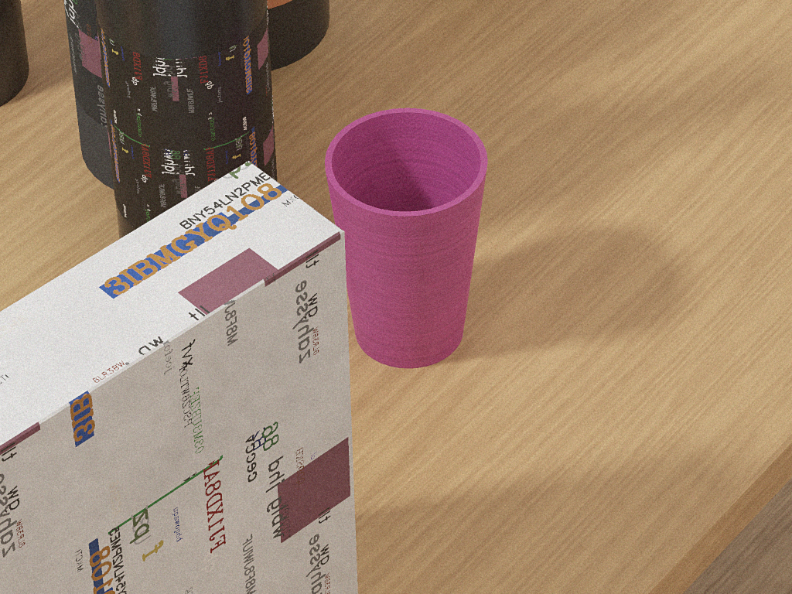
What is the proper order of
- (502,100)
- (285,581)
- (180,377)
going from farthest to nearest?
(502,100), (285,581), (180,377)

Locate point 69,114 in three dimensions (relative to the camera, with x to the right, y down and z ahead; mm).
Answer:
(-163, -91, 1557)

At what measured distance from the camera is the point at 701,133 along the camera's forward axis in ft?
5.05

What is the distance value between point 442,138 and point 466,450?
14.0cm

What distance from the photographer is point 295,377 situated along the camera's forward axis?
3.952 feet

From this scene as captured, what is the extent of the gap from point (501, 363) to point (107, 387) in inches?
13.34

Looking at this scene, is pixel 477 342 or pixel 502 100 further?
pixel 502 100

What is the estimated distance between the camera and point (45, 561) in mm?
1152

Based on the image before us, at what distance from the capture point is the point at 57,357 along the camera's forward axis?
3.707 ft

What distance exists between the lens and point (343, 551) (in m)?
1.30

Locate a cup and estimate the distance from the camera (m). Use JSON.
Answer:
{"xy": [409, 249], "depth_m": 1.362}

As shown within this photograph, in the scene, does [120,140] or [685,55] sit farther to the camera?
[685,55]

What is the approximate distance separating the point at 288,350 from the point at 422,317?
0.21 meters

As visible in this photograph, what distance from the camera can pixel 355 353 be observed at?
4.700 ft

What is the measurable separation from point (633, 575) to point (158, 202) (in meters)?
0.28

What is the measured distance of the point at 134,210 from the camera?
1.43 m

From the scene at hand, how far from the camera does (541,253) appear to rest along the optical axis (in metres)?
1.48

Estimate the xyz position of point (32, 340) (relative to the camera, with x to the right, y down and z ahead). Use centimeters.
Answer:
(-13.3, 1.6, 113.6)
